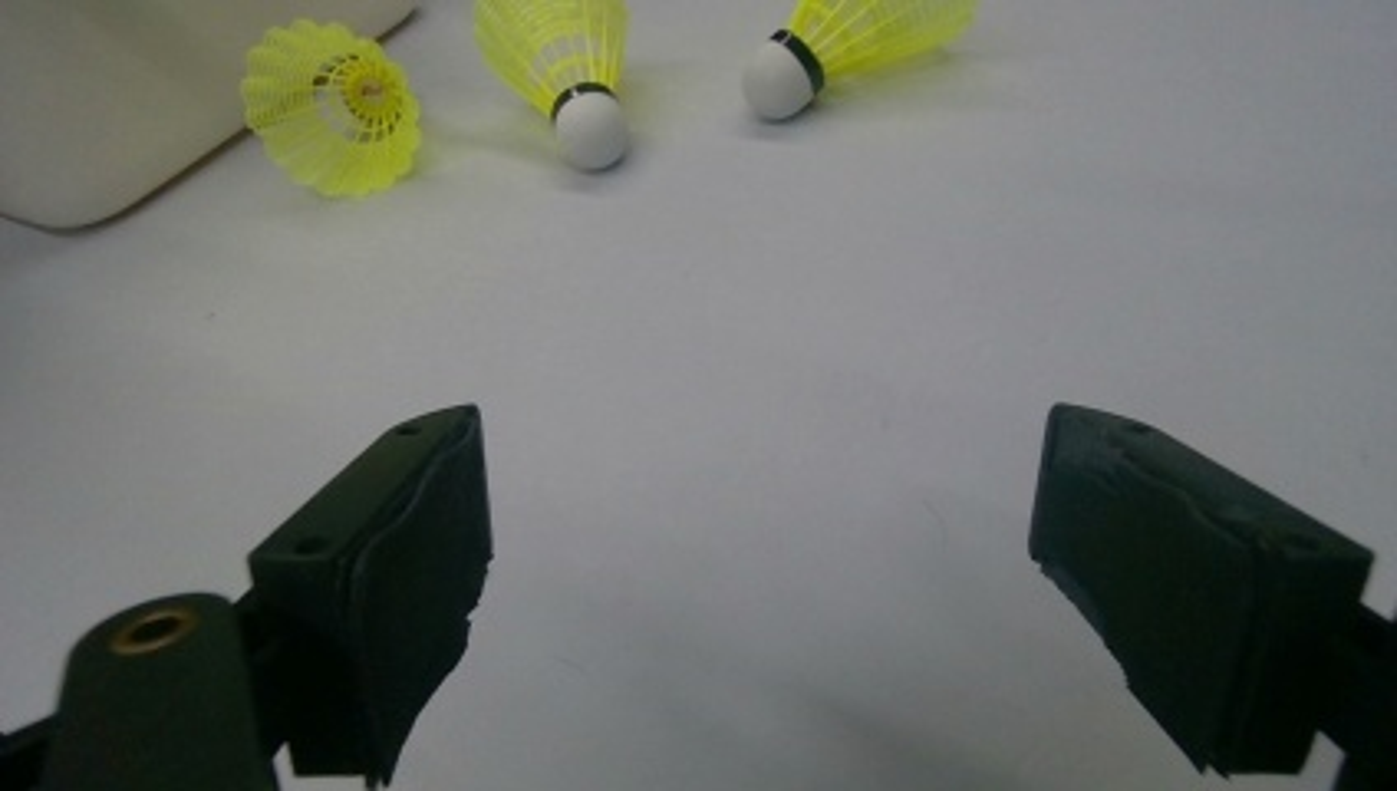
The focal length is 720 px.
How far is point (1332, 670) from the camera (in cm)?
6.3
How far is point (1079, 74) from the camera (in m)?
0.251
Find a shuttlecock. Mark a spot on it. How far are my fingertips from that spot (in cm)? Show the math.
Where the fingertips would meet: at (753, 437), depth: about 11.2 cm
Shuttlecock: at (327, 93), depth: about 28.6 cm
Ahead = object depth - fingertip depth = 28.6 - 11.2 = 17.4 cm
Right of the fingertips: about -15.7 cm
Down from the fingertips: about -12.8 cm
Total distance = sqrt(ahead^2 + right^2 + down^2) = sqrt(17.4^2 + (-15.7)^2 + (-12.8)^2) = 26.7 cm
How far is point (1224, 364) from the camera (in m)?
0.164
